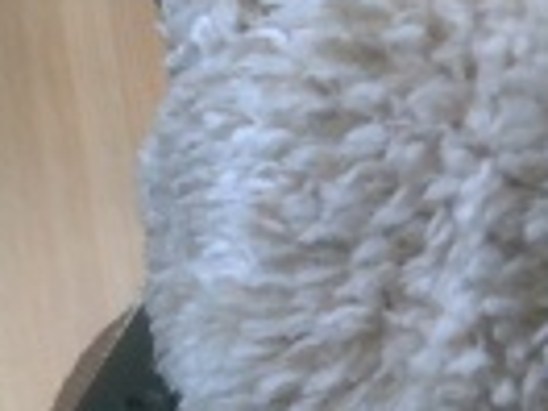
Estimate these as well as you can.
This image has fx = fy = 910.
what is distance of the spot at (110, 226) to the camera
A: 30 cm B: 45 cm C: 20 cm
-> C
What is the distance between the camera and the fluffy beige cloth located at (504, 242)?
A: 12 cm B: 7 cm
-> B
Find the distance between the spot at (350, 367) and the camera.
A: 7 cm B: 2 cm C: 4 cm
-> A
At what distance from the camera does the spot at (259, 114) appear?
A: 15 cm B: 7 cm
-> B
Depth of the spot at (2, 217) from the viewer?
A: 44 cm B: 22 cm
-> B
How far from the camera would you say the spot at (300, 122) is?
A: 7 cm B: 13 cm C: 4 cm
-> A
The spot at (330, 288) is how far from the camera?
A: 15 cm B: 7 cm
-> B
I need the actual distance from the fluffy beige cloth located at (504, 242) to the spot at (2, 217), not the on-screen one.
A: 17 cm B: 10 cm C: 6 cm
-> A
